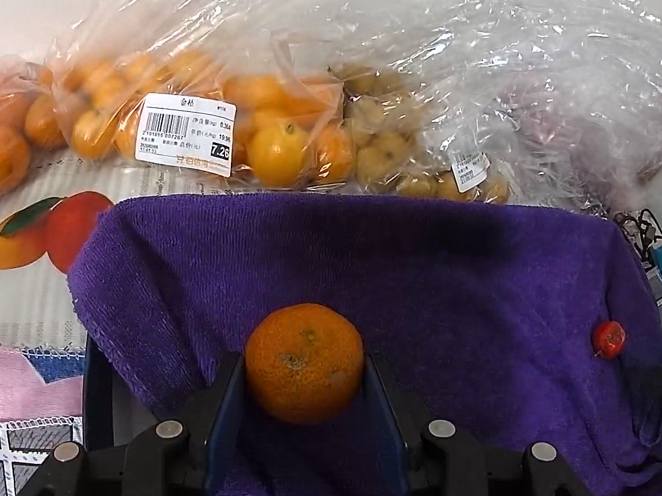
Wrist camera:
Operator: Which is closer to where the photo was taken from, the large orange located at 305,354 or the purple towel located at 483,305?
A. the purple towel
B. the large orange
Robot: B
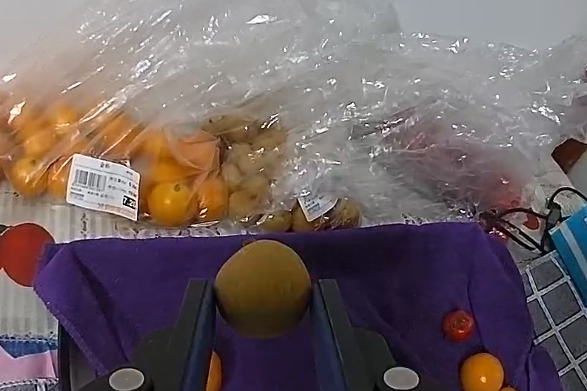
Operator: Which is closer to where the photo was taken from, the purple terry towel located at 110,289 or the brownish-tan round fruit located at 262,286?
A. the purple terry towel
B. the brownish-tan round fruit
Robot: B
